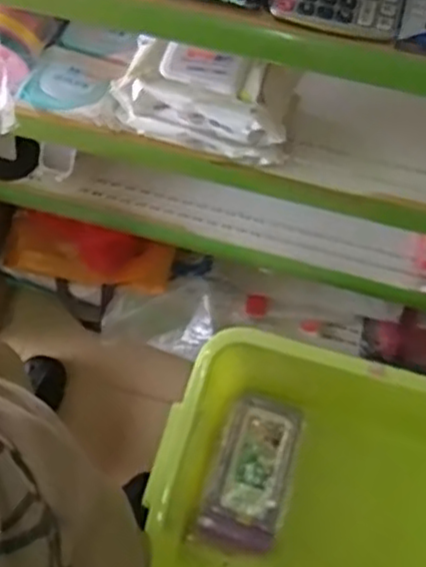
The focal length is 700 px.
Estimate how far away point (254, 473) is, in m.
1.101
